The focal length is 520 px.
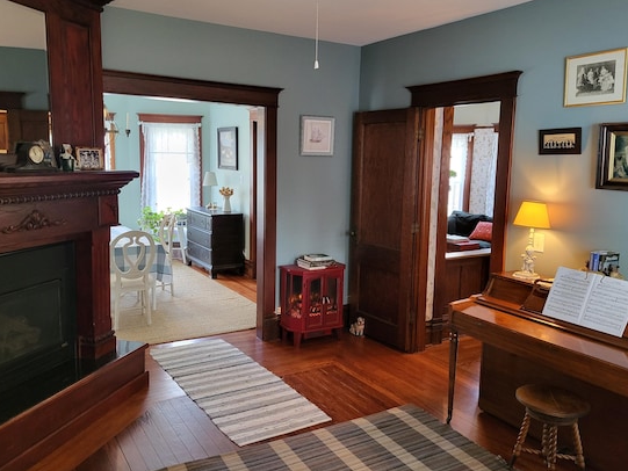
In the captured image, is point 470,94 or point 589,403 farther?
point 470,94

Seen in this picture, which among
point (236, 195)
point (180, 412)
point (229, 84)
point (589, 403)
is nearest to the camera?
point (589, 403)

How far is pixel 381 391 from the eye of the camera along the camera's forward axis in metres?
3.82

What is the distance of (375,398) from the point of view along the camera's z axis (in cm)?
370

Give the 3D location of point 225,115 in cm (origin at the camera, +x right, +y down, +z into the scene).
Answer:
(-132, -179, 769)

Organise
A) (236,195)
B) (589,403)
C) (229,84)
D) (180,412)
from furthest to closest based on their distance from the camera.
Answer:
(236,195) > (229,84) > (180,412) > (589,403)

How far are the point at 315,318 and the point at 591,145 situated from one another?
8.72 ft

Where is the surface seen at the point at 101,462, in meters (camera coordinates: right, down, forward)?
(-1.17, 1.25, 2.85)

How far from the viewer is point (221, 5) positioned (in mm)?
3744

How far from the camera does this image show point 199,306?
19.0ft

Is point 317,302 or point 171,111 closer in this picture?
point 317,302

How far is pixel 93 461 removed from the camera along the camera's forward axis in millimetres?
2866

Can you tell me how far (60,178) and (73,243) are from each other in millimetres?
718

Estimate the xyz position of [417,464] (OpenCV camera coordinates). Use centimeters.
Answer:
(57, 127, 288)

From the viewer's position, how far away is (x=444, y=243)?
4802 mm

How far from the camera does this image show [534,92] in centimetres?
353

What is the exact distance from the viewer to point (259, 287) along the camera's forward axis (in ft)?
16.0

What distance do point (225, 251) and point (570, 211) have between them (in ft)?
15.8

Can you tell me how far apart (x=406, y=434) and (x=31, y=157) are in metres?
2.79

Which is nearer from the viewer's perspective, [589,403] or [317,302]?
[589,403]

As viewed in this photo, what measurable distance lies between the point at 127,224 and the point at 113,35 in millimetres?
4470

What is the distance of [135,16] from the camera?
3.93 metres

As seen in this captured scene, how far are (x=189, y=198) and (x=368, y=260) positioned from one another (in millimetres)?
4327
